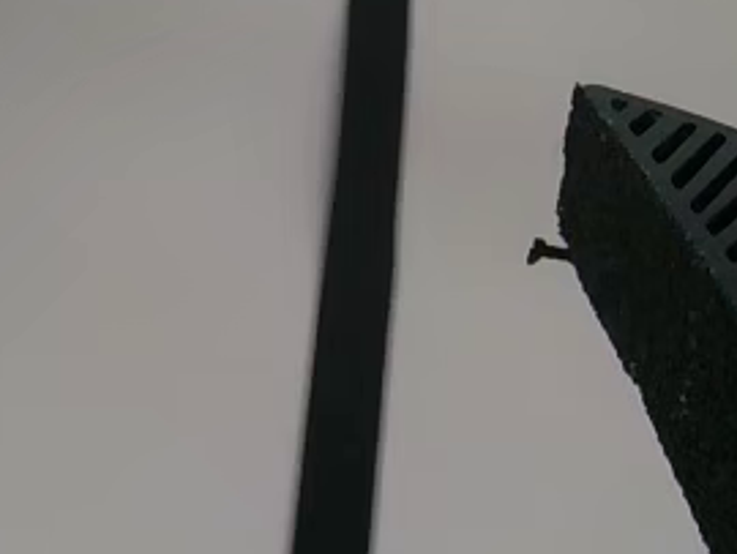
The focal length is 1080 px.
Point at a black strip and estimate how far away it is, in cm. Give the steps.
Pixel: (337, 489)
Endpoints: (320, 301), (388, 307)
Size in the image = √((388 - 320)² + (307 - 301)²) = 68 px
Physical size ≈ 2.2 cm
Depth = focal length × physical size / size in the image = 1080 × 2.2 / 68 = 34.9 cm
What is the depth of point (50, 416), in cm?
32.1
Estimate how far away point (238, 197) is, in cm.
36.1
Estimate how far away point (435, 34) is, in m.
0.401
